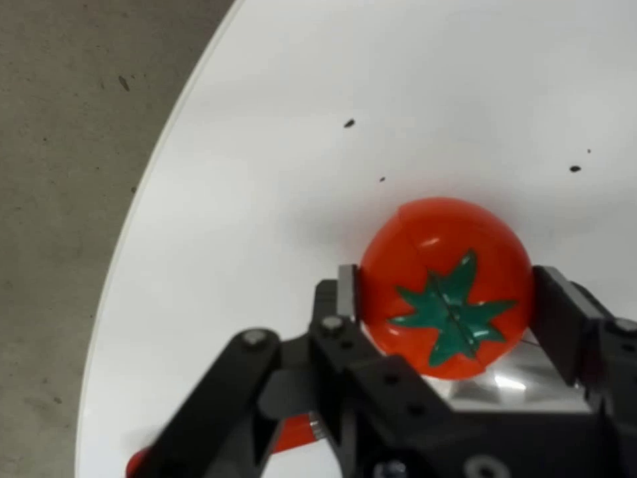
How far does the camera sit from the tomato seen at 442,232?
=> 0.146 m
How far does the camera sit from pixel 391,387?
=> 0.093 m
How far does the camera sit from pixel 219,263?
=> 0.194 m
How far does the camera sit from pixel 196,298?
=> 0.200 m
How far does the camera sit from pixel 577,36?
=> 0.156 m
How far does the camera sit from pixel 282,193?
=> 0.183 m
